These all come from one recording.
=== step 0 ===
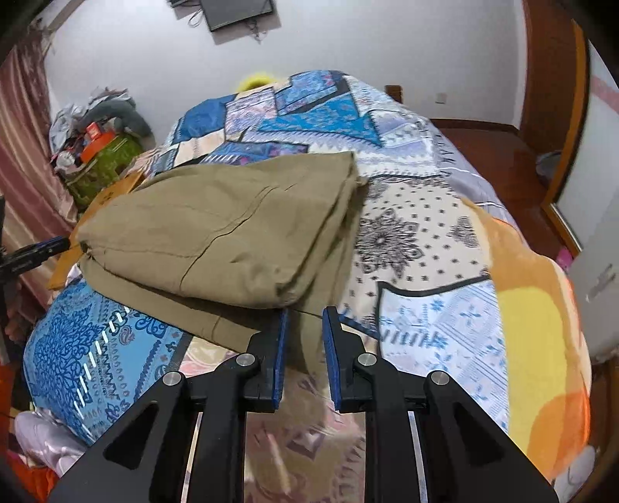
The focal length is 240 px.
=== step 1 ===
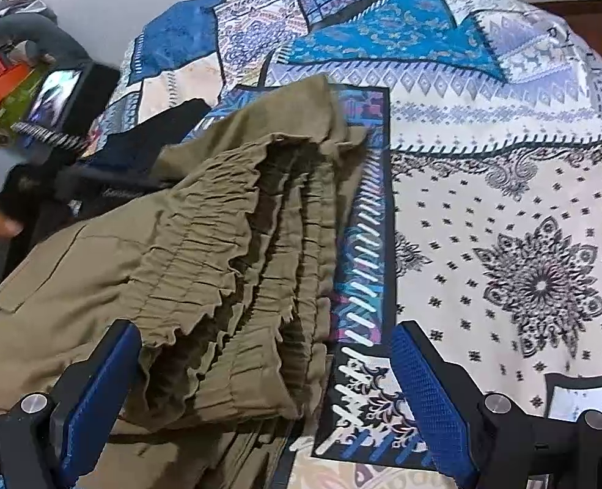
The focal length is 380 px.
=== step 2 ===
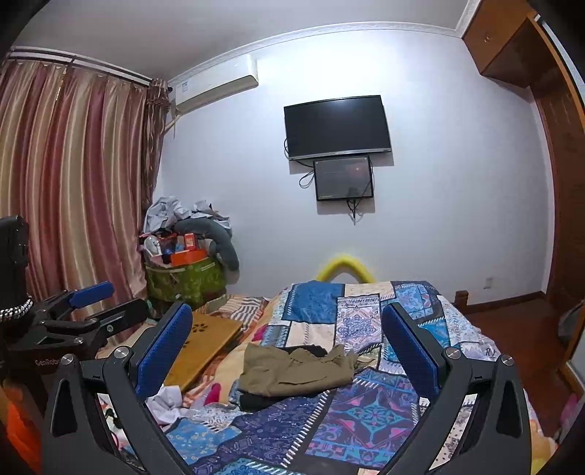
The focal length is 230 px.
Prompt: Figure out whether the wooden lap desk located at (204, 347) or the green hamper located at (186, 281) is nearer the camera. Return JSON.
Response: {"value": "wooden lap desk"}

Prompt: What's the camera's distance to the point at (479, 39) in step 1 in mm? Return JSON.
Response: {"value_mm": 370}

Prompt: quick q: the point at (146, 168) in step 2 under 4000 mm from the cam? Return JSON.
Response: {"value": true}

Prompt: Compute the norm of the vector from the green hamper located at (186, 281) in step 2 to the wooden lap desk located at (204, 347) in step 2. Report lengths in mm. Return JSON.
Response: {"value_mm": 907}

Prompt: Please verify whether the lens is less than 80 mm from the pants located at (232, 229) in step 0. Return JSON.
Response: {"value": false}

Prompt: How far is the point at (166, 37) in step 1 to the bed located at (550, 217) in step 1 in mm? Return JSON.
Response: {"value_mm": 732}

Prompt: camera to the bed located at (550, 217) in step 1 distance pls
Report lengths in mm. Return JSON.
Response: {"value_mm": 230}

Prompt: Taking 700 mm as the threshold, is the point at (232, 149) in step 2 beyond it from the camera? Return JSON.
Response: {"value": true}

